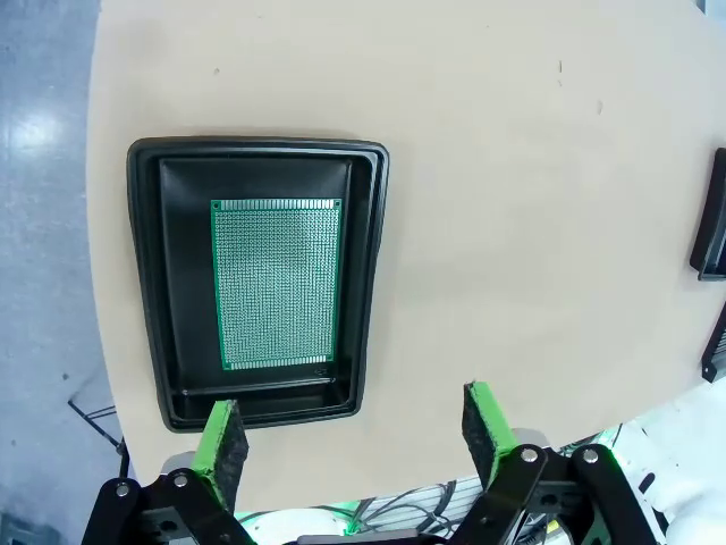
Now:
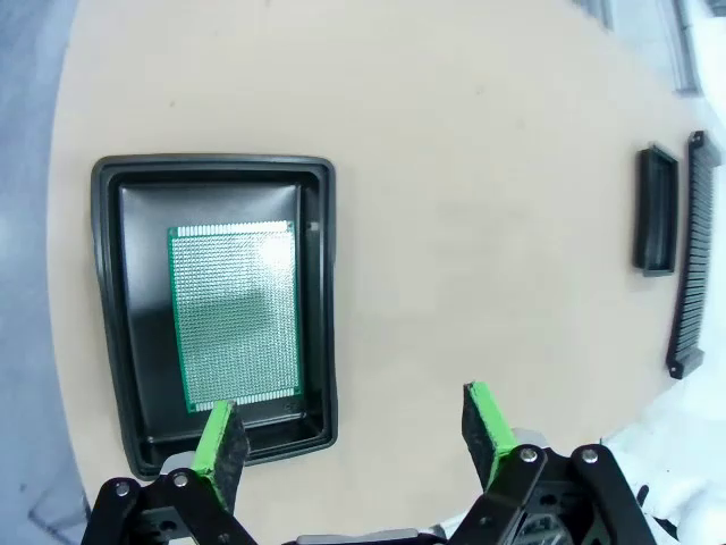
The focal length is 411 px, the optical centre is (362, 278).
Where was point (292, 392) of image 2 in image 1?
[324, 358]
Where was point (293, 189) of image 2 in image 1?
[344, 167]
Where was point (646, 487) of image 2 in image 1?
[652, 475]
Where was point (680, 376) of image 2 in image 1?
[711, 379]
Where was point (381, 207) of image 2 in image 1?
[437, 188]
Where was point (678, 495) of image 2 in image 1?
[679, 494]
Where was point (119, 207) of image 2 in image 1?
[160, 181]
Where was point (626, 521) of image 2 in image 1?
on the gripper
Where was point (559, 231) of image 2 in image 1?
[621, 224]
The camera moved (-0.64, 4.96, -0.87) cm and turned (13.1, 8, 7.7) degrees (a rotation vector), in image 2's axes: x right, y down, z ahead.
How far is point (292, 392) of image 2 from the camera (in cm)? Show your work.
In image 1: (324, 358)
Lens distortion: small
Without the rotation = (324, 358) rotated by (-13.1, -8, -7.7) degrees = (279, 474)
Disparity in y = 474 - 392 = 82 px
Pixels from centre = 474 - 278 = 196 px
Depth = (focal length * move down - pixels from centre * move ahead) / disparity = (411 * 4.96 - 196 * (-0.87)) / 82 = (2038.56 - (-170.52)) / 82 = 2209.08 / 82 = 26.9 cm
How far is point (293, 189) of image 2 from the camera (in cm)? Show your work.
In image 1: (344, 167)
Lens distortion: small
Without the rotation = (344, 167) rotated by (-13.1, -8, -7.7) degrees = (279, 270)
Disparity in y = 270 - 189 = 81 px
Pixels from centre = 270 - 278 = -8 px
Depth = (focal length * move down - pixels from centre * move ahead) / disparity = (411 * 4.96 - (-8) * (-0.87)) / 81 = (2038.56 - 6.96) / 81 = 2031.6 / 81 = 25.1 cm
